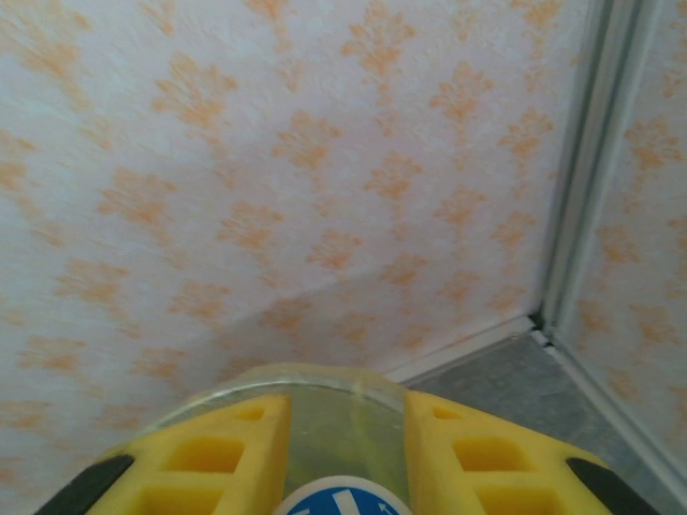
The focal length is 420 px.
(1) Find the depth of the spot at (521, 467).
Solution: The spot at (521, 467) lies at roughly 6.6 cm from the camera.
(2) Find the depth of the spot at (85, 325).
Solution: The spot at (85, 325) lies at roughly 38.6 cm from the camera.
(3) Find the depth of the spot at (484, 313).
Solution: The spot at (484, 313) lies at roughly 58.7 cm from the camera.
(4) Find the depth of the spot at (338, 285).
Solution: The spot at (338, 285) lies at roughly 46.3 cm from the camera.
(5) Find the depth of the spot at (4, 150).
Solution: The spot at (4, 150) lies at roughly 28.1 cm from the camera.
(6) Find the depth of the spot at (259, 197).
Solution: The spot at (259, 197) lies at roughly 36.7 cm from the camera.
